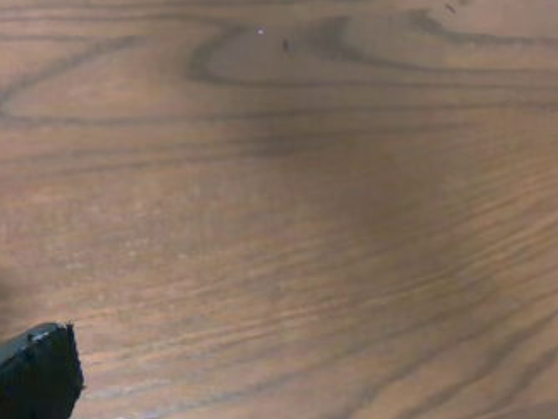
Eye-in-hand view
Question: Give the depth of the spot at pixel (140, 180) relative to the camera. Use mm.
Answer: 357 mm

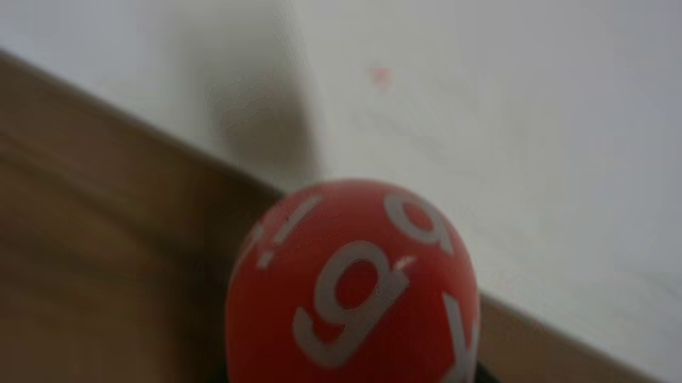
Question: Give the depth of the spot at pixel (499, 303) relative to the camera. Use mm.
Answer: 409 mm

